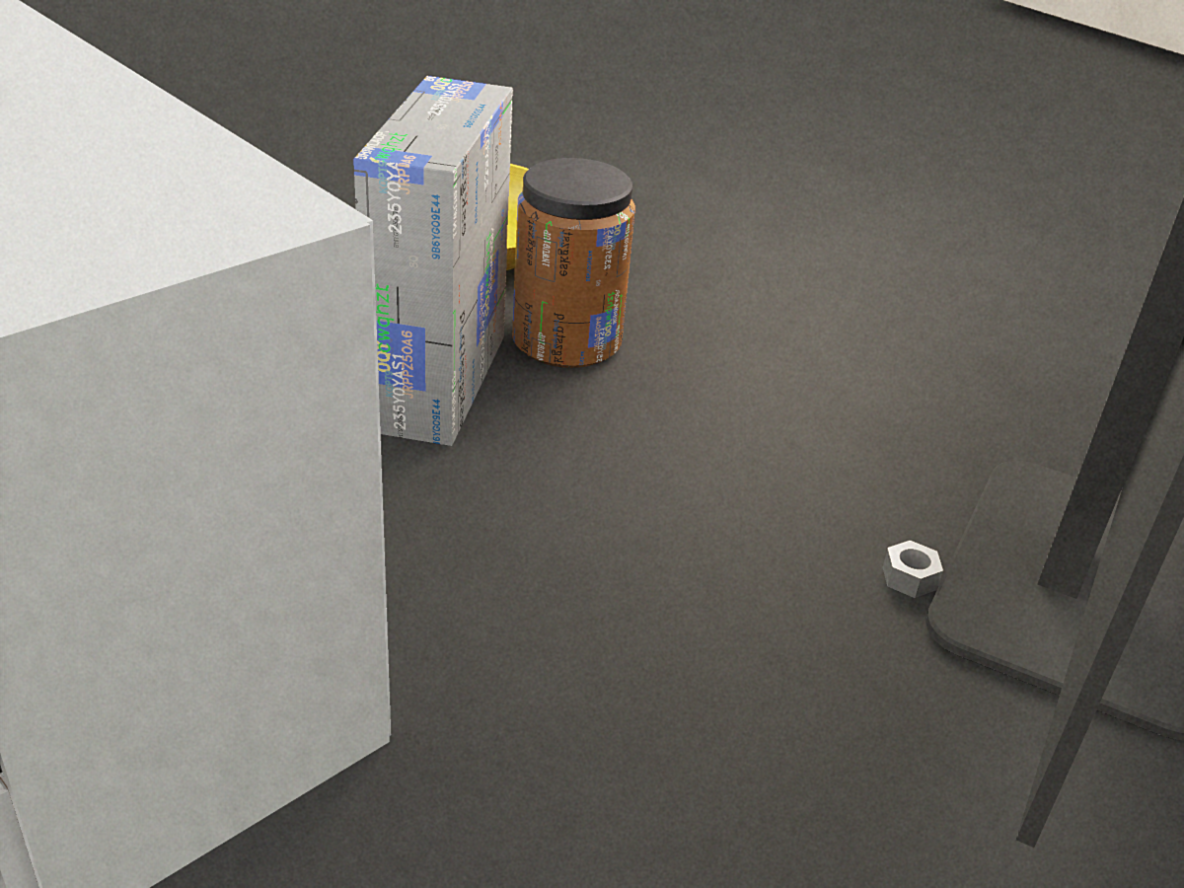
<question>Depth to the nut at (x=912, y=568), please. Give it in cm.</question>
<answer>Roughly 78.2 centimetres.</answer>
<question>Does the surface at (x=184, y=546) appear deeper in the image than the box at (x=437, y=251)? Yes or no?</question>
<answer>no</answer>
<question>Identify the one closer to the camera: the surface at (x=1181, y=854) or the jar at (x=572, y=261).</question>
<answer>The surface at (x=1181, y=854) is in front.</answer>
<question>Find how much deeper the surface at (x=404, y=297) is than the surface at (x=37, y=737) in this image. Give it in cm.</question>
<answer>32.7 centimetres farther.</answer>
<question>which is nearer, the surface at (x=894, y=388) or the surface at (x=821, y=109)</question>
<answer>The surface at (x=894, y=388).</answer>
